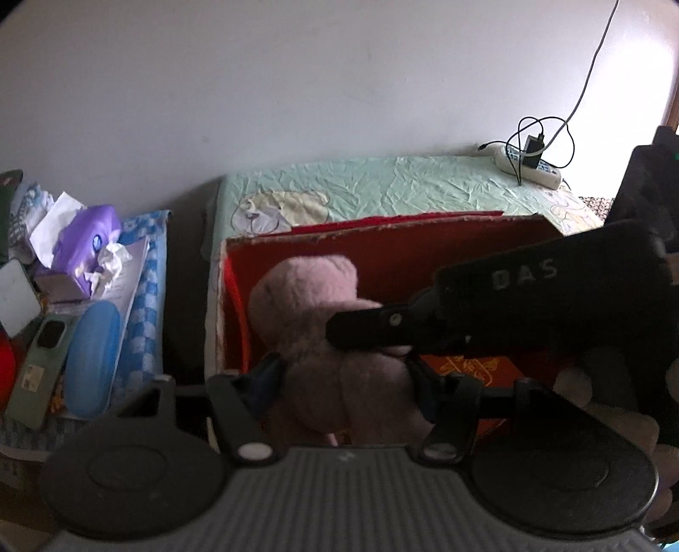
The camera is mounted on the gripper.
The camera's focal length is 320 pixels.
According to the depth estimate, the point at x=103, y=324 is 272 mm from the camera.
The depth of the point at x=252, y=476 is 51 mm.
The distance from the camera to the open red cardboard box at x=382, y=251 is 240 mm.
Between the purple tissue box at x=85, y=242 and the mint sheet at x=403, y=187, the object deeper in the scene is the mint sheet.
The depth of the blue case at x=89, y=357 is 238 mm.
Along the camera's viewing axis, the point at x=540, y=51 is 482 mm out.
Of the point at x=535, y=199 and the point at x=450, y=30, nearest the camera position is the point at x=450, y=30.
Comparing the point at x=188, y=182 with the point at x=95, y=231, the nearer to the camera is the point at x=95, y=231.
